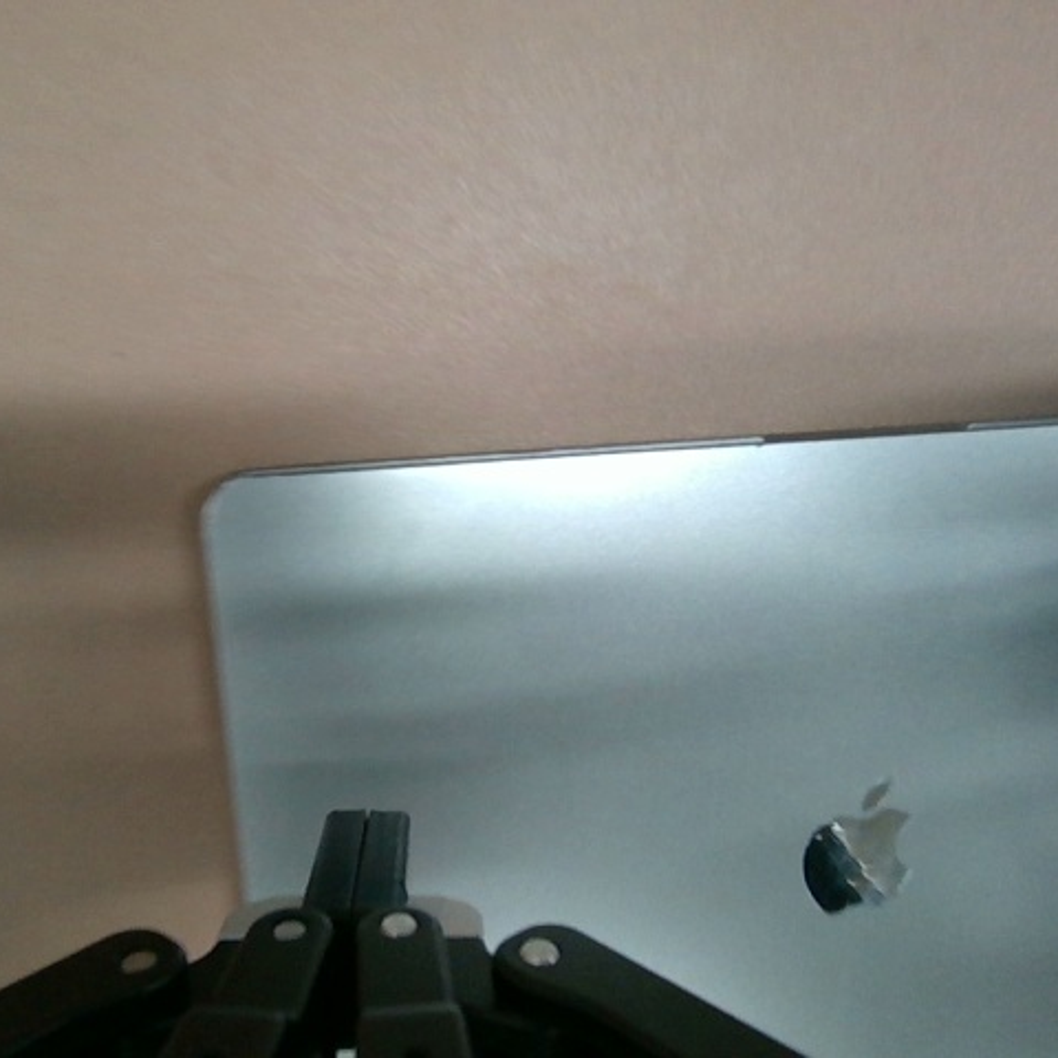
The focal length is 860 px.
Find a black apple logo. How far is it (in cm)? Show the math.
Position in the image: (856, 851)
Opposite edges: (807, 888), (899, 833)
Span in pixels = √((899 − 807)² + (888 − 833)²) = 107 px
True span ≈ 2.9 cm
Distance from the camera = focal length × true span ÷ span in pixels = 860 × 2.9 ÷ 107 = 23.3 cm
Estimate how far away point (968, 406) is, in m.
0.21
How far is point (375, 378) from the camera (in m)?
0.18
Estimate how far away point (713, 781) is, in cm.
21.3
